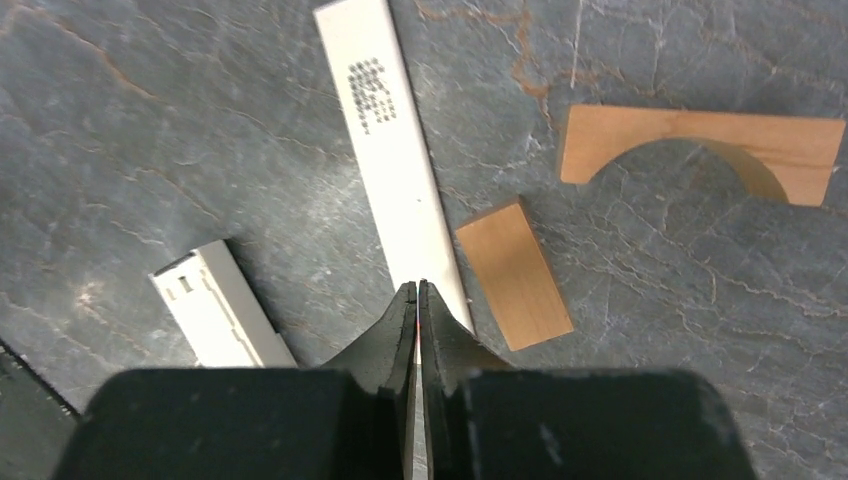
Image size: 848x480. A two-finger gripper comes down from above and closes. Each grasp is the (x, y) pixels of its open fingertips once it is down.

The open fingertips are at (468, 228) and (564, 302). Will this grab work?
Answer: No

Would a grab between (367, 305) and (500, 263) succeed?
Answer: No

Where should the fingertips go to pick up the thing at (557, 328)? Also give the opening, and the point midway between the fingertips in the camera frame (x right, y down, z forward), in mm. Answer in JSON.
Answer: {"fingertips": [[461, 286], [575, 241]], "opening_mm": 47, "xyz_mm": [37, 10, 170]}

